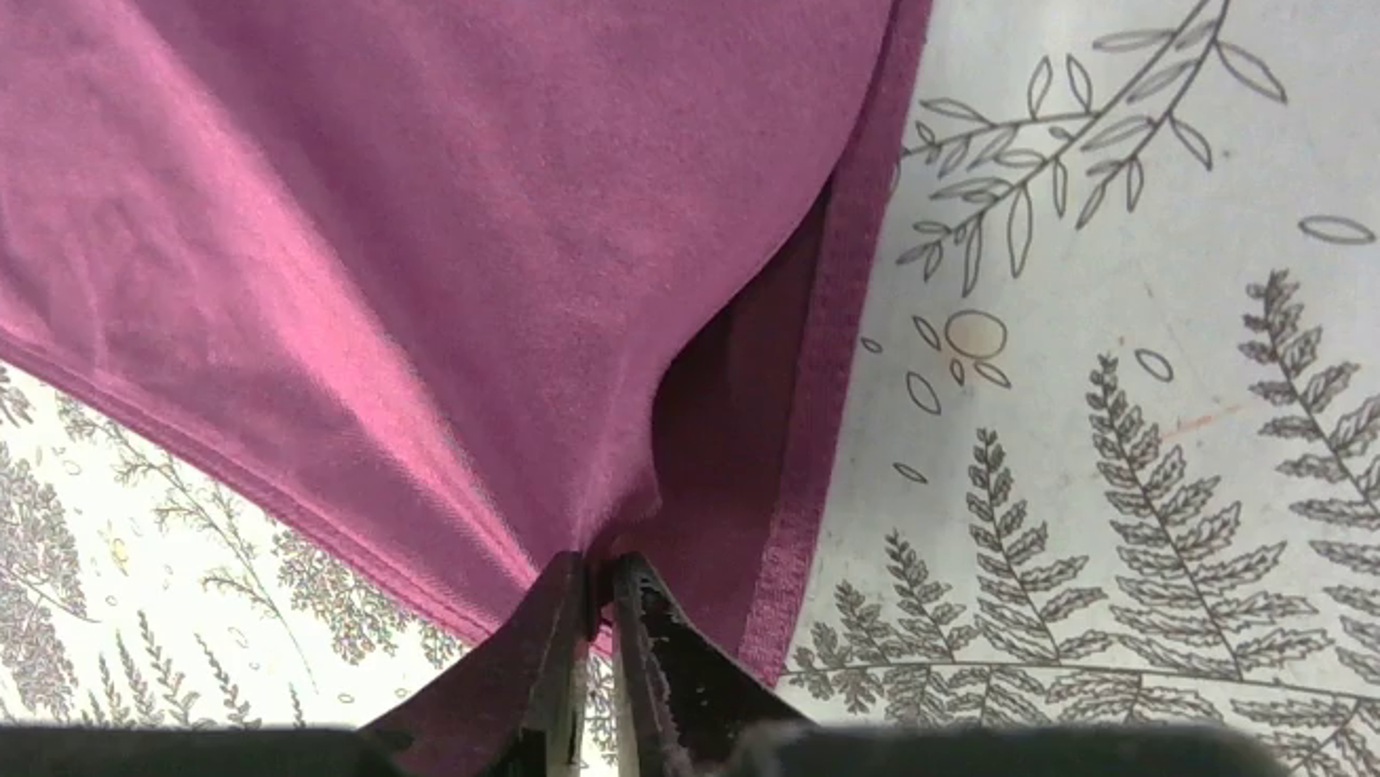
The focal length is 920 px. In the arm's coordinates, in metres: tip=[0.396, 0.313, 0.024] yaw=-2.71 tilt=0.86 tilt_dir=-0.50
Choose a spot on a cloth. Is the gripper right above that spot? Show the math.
Cloth: pixel (349, 201)
Where the gripper would land: (598, 572)
Offset right in the image ≈ -0.076 m
Offset up in the image ≈ 0.062 m
Image right, in the arm's axes = (cos(yaw), sin(yaw)) = (cos(-2.71), sin(-2.71)) = (-0.908, -0.418)
Image up, in the arm's axes = (-sin(yaw), cos(yaw)) = (0.418, -0.908)
Move = offset right × image right + offset up × image up = -0.076 × (-0.908, -0.418) + 0.062 × (0.418, -0.908) = (0.095, -0.025) m
New position = tip + move = (0.396, 0.313) + (0.095, -0.025) = (0.491, 0.288) m
Length of the move = √(0.095² + (-0.025)²) = 0.098 m
Lined up (within 0.02 m)? 0.098 ≥ 0.02, so no
